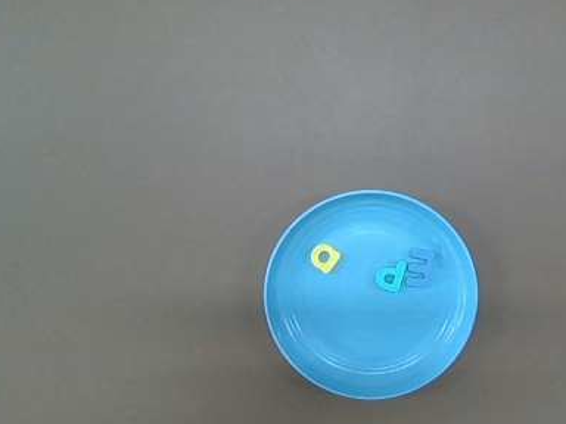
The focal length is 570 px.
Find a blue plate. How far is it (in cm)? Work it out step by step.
Position in the image: (372, 287)
Endpoints: (264, 295), (476, 295)
Size in the image = 476 - 264 = 212 px
Actual size ≈ 19.7 cm
Distance = focal length * actual size / size in the image = 570 * 19.7 / 212 = 53.0 cm
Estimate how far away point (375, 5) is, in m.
0.526
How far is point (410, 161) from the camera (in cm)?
54.1
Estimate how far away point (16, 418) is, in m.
0.566
